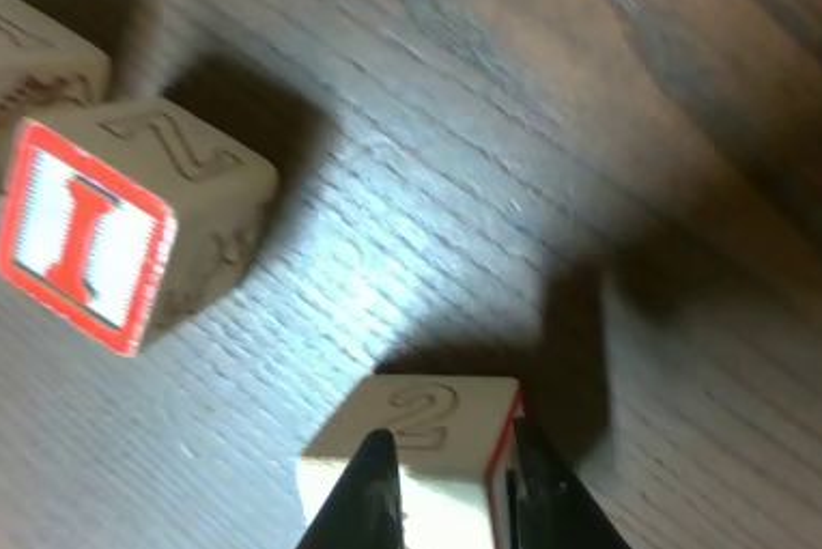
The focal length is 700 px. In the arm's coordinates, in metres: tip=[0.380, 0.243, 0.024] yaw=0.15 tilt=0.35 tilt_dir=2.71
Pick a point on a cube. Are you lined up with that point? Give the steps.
Cube: at (446, 414)
Going straight down, the gripper lands at: (440, 462)
Offset right in the picture: about -0.004 m
Offset up in the picture: about 0.000 m
Picture right, in the arm's axes = (cos(yaw), sin(yaw)) = (cos(0.15), sin(0.15)) = (0.989, 0.149)
Picture up, in the arm's axes = (-sin(yaw), cos(yaw)) = (-0.149, 0.989)
Move = offset right * picture right + offset up * picture up = -0.004 * (0.989, 0.149) + 0.000 * (-0.149, 0.989) = (-0.004, -0.001) m
New position = tip + move = (0.380, 0.243) + (-0.004, -0.001) = (0.376, 0.242) m
Length of the move = sqrt((-0.004)^2 + (-0.001)^2) = 0.004 m
Lined up (within 0.02 m)? 0.004 < 0.02, so yes
